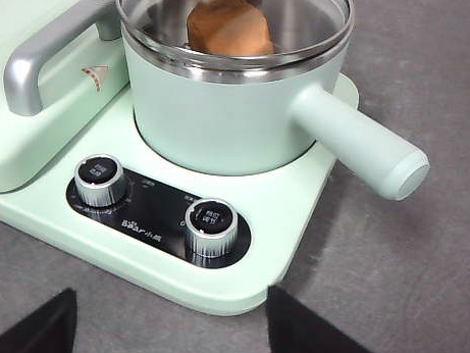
1. tell me up or down in the wrist image to point at the steamer at (227,117)
up
2. tell me up or down in the wrist image to point at the orange-brown potato at (227,26)
up
3. Where is the orange-brown potato at (227,26) left-right relative to the gripper fingers, and how far? Answer in centimetres. Just the number. Use signs: + is right.
3.9
4. How much reach is still needed along the approach axis to get level with the orange-brown potato at (227,26)? Answer in centimetres. Just the number.
22.5
5. Should the hand be moved left or right to match up with the steamer at (227,117)?
right
6. how far ahead of the gripper tips is the steamer at (227,117) along its axis
Answer in centimetres. Just the number.
18.3
